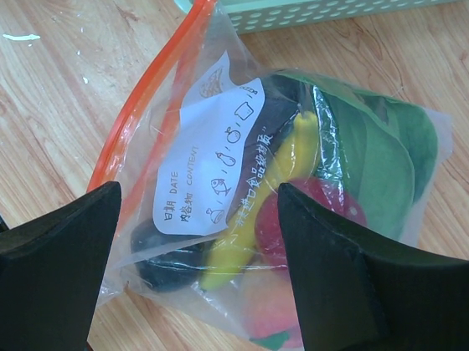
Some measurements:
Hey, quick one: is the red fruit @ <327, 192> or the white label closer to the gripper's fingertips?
The white label.

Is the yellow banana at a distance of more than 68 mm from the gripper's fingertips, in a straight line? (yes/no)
Yes.

